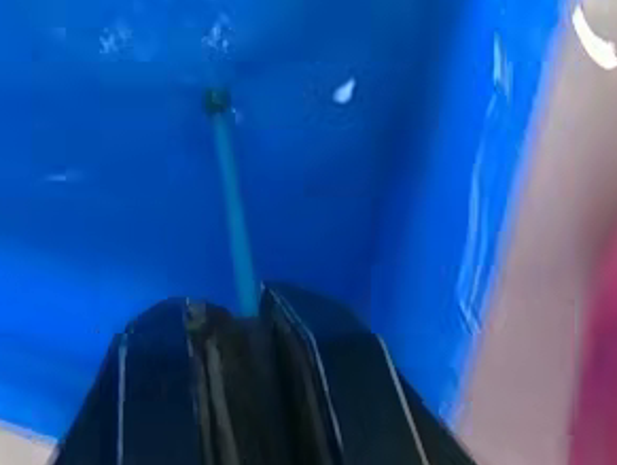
The camera's distance to pixel 306,391 comes out to 7 cm.
The z-distance from the camera to pixel 124,168 is 15 cm.
Pixel 257,11 sits 15 cm from the camera.
Comparing pixel 310,446 with pixel 355,49, the nearer to the camera is pixel 310,446.
Pixel 164,323 appears at a camera distance of 8 cm.
The range from the camera to pixel 113,175 is 15 cm.
